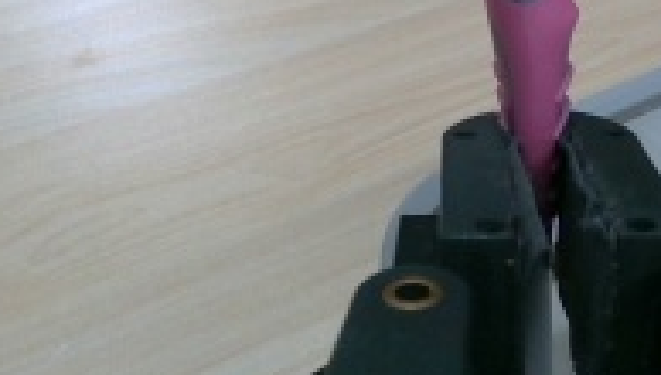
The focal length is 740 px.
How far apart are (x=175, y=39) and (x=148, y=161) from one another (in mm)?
63

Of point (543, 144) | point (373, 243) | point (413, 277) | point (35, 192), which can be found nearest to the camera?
point (413, 277)

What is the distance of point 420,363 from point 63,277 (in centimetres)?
21.6

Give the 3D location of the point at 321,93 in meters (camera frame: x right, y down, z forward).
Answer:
(-0.002, -0.037, 0.295)

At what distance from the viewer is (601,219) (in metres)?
0.077

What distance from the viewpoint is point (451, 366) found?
62mm

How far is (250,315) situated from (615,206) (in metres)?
0.178

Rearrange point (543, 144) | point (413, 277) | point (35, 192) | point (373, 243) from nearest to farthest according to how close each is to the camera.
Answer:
point (413, 277), point (543, 144), point (373, 243), point (35, 192)

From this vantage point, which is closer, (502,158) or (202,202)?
(502,158)

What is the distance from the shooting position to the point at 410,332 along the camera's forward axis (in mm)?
66

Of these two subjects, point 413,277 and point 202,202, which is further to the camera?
point 202,202

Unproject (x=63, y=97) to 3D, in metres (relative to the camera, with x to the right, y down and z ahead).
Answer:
(-0.099, -0.035, 0.304)

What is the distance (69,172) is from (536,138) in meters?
0.222

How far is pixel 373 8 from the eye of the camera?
32.2 cm

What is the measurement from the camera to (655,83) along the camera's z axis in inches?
5.47

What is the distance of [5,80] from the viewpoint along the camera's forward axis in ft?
1.020

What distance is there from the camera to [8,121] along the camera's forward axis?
29.8 cm

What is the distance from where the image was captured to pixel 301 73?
302mm

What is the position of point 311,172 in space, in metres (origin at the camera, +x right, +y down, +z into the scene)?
(-0.005, -0.006, 0.274)

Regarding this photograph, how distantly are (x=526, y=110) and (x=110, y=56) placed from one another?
0.253m

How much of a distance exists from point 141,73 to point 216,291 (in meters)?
0.105

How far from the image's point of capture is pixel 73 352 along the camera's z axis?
24.3cm
